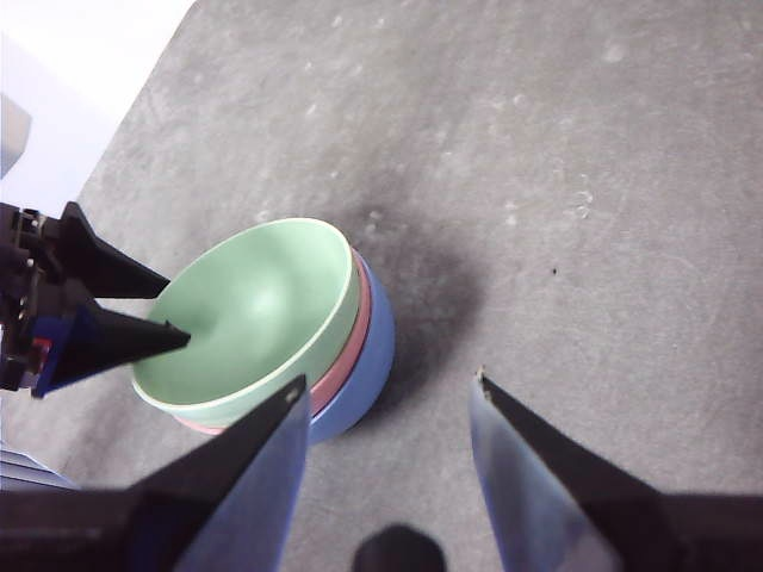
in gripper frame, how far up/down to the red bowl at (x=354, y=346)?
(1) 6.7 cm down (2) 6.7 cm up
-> (1) 6.7 cm down
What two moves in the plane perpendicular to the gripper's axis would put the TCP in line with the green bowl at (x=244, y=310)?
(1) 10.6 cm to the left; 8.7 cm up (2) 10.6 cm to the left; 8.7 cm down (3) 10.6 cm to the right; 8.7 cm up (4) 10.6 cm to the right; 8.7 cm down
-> (2) 10.6 cm to the left; 8.7 cm down
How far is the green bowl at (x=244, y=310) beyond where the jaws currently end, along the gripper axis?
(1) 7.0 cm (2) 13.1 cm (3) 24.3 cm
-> (3) 24.3 cm
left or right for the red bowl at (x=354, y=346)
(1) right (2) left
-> (2) left
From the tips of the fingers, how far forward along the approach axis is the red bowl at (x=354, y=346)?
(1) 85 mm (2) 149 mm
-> (2) 149 mm
